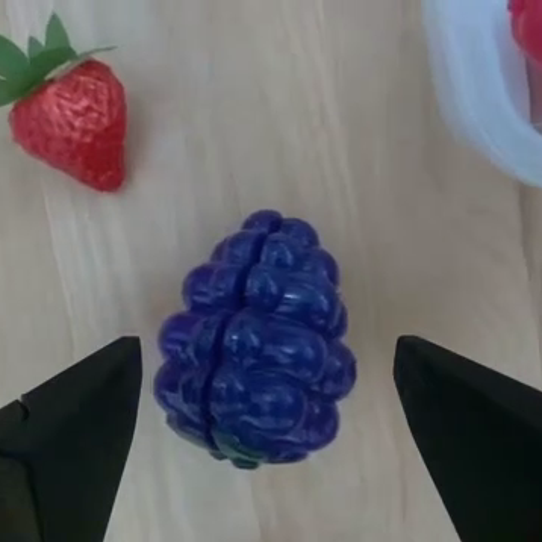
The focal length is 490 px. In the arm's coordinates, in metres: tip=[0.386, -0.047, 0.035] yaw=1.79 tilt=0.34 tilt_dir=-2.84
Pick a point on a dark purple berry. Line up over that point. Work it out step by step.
Dark purple berry: pixel (255, 341)
Spot straight below the gripper: (273, 362)
Error right in the picture ≈ -0.004 m
Error up in the picture ≈ 0.005 m
Picture right, in the arm's axes = (cos(yaw), sin(yaw)) = (cos(1.79), sin(1.79)) = (-0.217, 0.976)
Picture up, in the arm's axes = (-sin(yaw), cos(yaw)) = (-0.976, -0.217)
Move = error right × picture right + error up × picture up = -0.004 × (-0.217, 0.976) + 0.005 × (-0.976, -0.217) = (-0.004, -0.005) m
Goal = tip + move = (0.386, -0.047) + (-0.004, -0.005) = (0.382, -0.052) m
Distance to move = √((-0.004)² + (-0.005)²) = 0.006 m
Lined up before the move (within 0.02 m)? 0.006 < 0.02, so yes
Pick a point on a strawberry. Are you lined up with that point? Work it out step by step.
Strawberry: pixel (68, 117)
Spot straight below the gripper: (273, 362)
Error right in the picture ≈ -0.050 m
Error up in the picture ≈ 0.058 m
Picture right, in the arm's axes = (cos(yaw), sin(yaw)) = (cos(1.79), sin(1.79)) = (-0.217, 0.976)
Picture up, in the arm's axes = (-sin(yaw), cos(yaw)) = (-0.976, -0.217)
Move = error right × picture right + error up × picture up = -0.050 × (-0.217, 0.976) + 0.058 × (-0.976, -0.217) = (-0.046, -0.061) m
Goal = tip + move = (0.386, -0.047) + (-0.046, -0.061) = (0.340, -0.108) m
Distance to move = √((-0.046)² + (-0.061)²) = 0.076 m
Lined up (within 0.02 m)? 0.076 ≥ 0.02, so no
